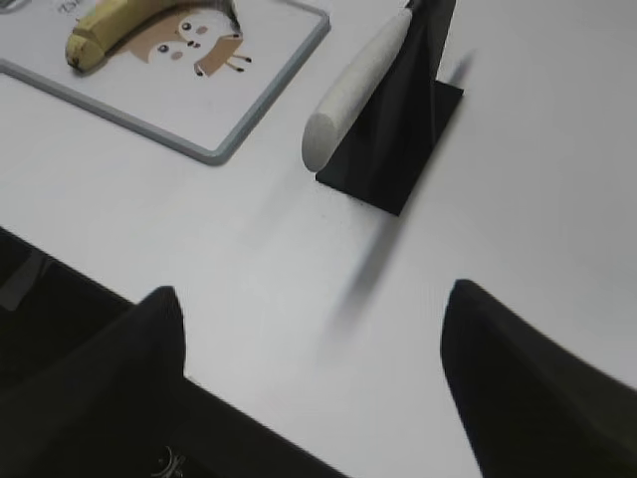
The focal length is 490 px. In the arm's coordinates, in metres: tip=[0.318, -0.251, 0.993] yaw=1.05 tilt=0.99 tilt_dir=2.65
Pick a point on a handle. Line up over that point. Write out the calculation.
Handle: at (358, 85)
Where the gripper would land: (329, 448)
Gap right in the image ≈ 0.023 m
Gap up in the image ≈ 0.159 m
Image right, in the arm's axes = (cos(yaw), sin(yaw)) = (cos(1.05), sin(1.05)) = (0.498, 0.867)
Image up, in the arm's axes = (-sin(yaw), cos(yaw)) = (-0.867, 0.498)
Move = gap right * image right + gap up * image up = 0.023 * (0.498, 0.867) + 0.159 * (-0.867, 0.498) = (-0.126, 0.099) m
New position = tip + move = (0.318, -0.251) + (-0.126, 0.099) = (0.192, -0.152) m
Distance to move = sqrt((-0.126)^2 + 0.099^2) = 0.160 m
Lined up to begin with (within 0.02 m)? 0.160 >= 0.02, so no
